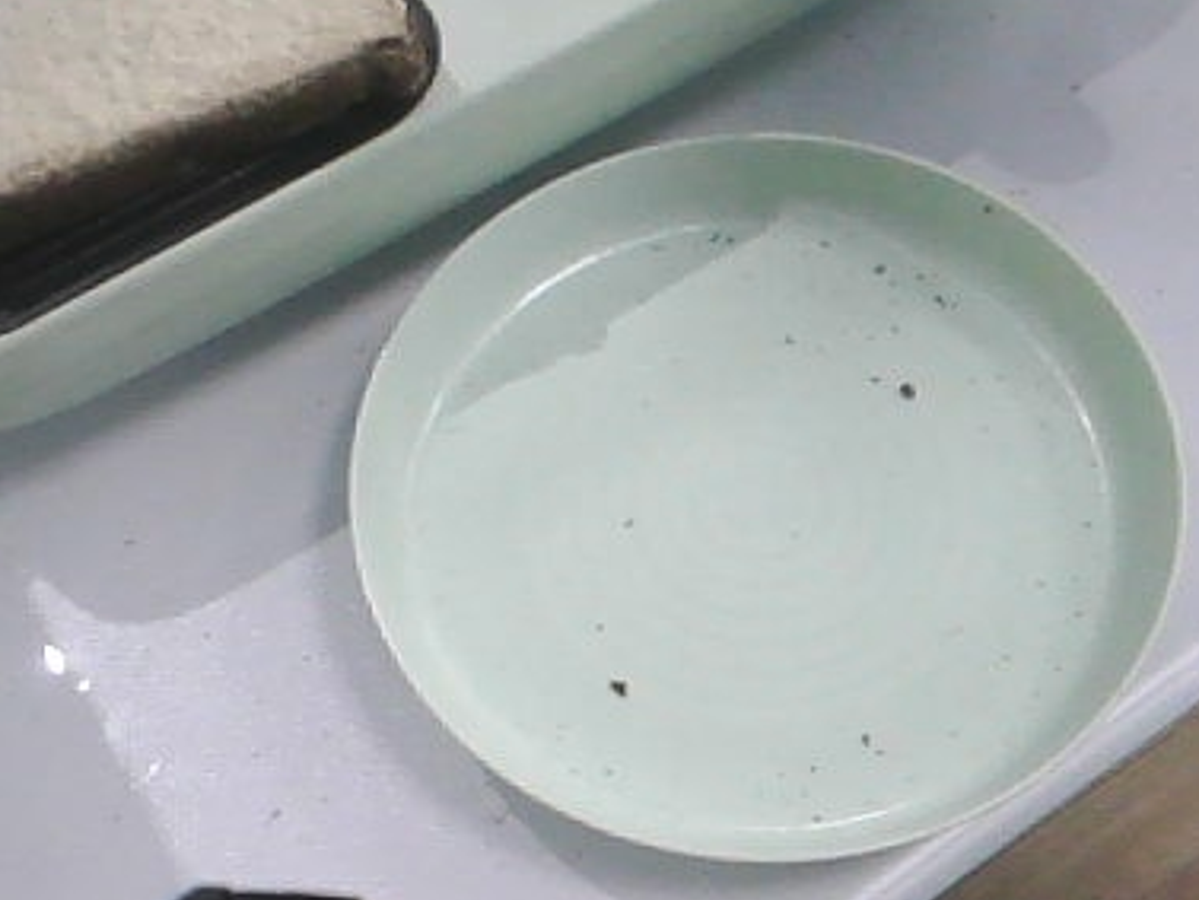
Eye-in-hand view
Q: Is the width of the empty pale green plate at pixel (771, 500) above 0.1 meters?
A: Yes
Q: Camera distance of the empty pale green plate at pixel (771, 500) (metres)? Leave out the unit.
A: 0.363
